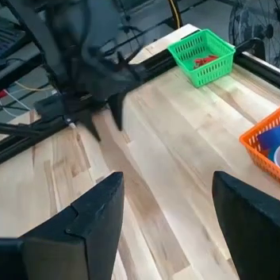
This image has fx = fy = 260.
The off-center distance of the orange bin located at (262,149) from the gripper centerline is 16.2 centimeters right.
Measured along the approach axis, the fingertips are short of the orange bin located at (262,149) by 26.1 centimeters.
